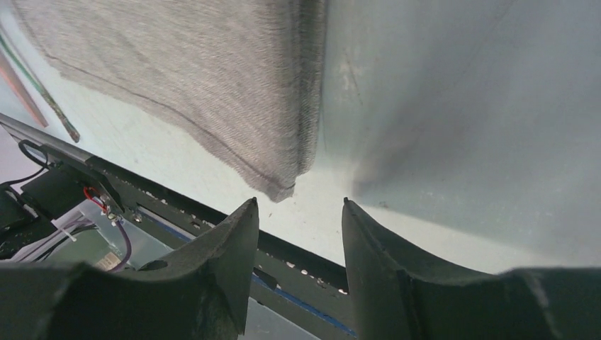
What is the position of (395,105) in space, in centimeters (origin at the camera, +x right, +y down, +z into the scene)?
(3.3, -2.3, 10.8)

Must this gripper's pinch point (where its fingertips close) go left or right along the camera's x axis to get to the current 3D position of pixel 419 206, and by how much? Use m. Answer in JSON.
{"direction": "right", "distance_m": 0.052}

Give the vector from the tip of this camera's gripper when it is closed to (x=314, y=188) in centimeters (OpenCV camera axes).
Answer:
(0.8, -0.7, 1.6)

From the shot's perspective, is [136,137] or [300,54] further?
[136,137]

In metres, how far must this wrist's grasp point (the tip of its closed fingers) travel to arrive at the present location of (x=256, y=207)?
0.02

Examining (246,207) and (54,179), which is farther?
(54,179)

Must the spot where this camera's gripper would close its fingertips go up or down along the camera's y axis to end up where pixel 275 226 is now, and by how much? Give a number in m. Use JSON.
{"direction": "down", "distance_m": 0.023}

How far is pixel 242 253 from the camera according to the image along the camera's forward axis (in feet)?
0.34

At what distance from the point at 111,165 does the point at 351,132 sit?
1.177 ft

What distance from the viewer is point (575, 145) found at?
0.09 meters

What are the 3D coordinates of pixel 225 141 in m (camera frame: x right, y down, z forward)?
(-0.047, -0.017, 0.182)

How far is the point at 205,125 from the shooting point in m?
0.18

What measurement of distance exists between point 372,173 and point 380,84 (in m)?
0.04

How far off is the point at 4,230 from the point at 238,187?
360 mm

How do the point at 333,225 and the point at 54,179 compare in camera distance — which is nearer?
the point at 333,225

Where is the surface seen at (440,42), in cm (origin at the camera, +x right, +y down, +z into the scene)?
(3.9, -3.7, 8.7)

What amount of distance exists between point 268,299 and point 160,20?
28.0 centimetres

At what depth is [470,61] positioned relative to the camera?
8.6 centimetres

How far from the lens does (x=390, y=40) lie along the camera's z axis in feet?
0.31

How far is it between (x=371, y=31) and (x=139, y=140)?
0.757ft

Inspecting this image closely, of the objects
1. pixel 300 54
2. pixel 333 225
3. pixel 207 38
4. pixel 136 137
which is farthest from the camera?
pixel 136 137

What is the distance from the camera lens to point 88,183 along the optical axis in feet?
1.41

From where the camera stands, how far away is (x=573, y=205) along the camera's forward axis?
95mm

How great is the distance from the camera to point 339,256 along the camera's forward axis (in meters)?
0.20

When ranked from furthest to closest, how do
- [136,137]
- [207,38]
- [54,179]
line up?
[54,179] > [136,137] > [207,38]

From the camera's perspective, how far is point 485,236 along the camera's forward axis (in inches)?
4.79
